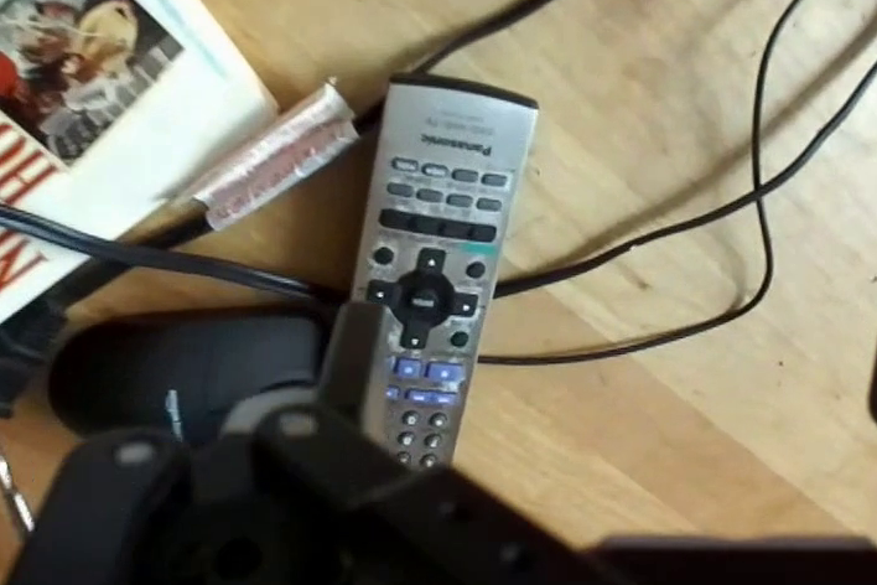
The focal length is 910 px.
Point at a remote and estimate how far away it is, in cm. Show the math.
Position in the image: (456, 130)
Opposite edges: (359, 253), (493, 286)
Span in pixels = √((493 − 359)² + (286 − 253)²) = 138 px
True span ≈ 4.8 cm
Depth = focal length × true span ÷ span in pixels = 910 × 4.8 ÷ 138 = 31.7 cm
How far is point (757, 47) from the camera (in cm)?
33.1
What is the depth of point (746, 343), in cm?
37.6
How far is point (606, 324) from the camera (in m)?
0.36
